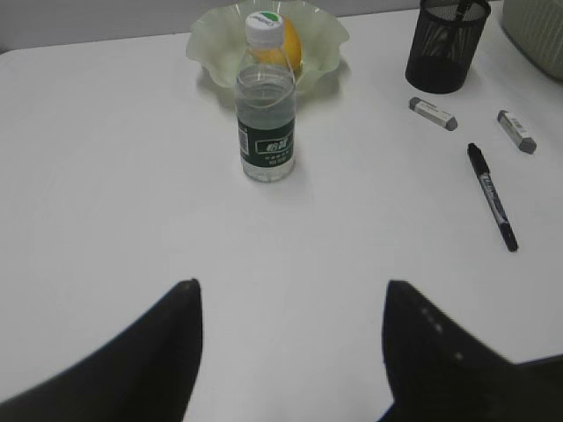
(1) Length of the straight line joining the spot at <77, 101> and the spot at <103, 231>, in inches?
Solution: About 8.9 in, straight-line.
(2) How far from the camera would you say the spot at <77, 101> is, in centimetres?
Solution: I'd say 56.6 cm.
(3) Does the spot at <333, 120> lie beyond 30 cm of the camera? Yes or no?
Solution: Yes
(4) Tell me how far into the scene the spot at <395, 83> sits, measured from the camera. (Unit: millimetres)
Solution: Roughly 583 mm.
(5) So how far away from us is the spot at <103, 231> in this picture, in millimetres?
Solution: Roughly 428 mm.
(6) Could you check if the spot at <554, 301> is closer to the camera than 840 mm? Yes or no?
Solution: Yes
